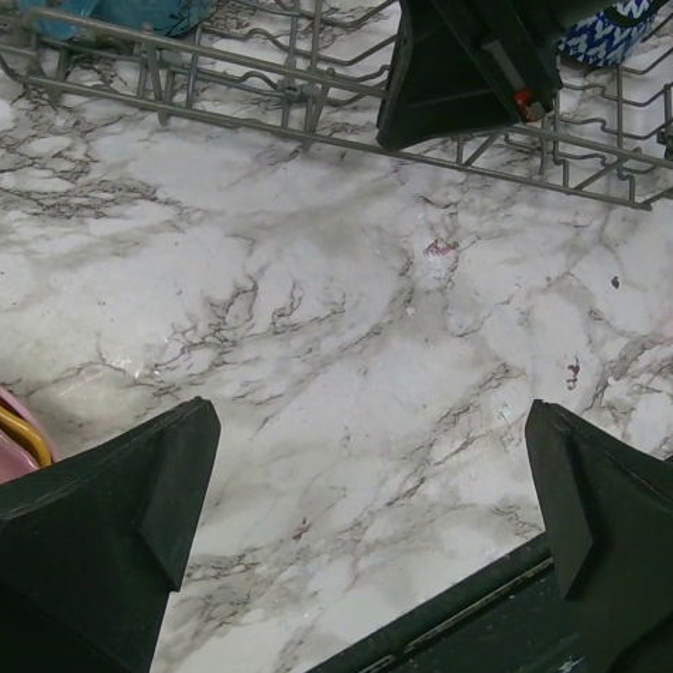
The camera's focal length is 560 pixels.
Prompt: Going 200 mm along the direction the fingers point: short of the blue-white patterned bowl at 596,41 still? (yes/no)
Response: yes

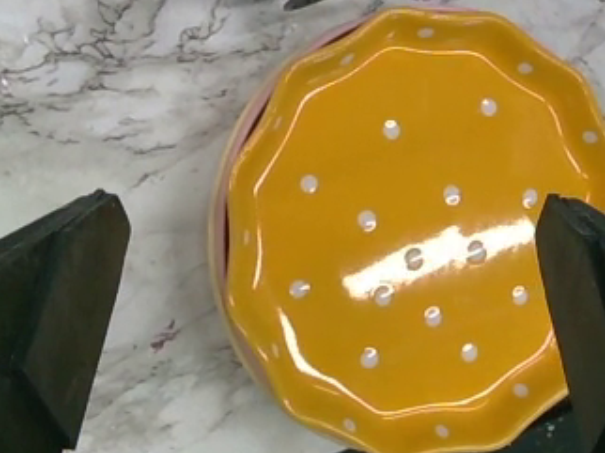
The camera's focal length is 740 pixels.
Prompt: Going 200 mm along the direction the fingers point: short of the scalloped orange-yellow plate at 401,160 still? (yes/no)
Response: no

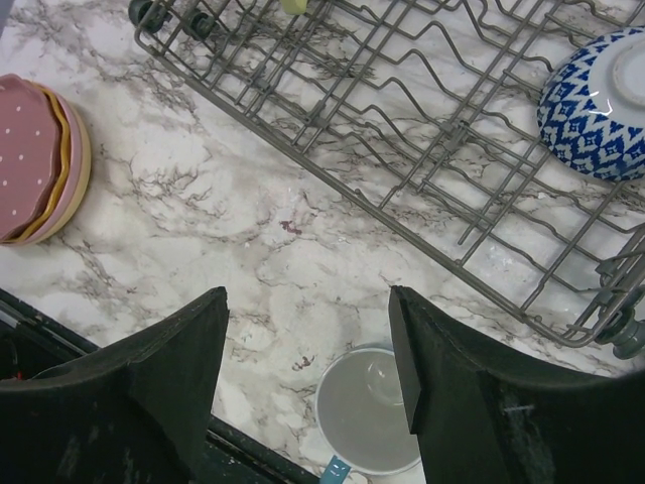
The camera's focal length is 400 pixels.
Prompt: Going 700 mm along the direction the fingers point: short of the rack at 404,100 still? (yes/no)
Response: no

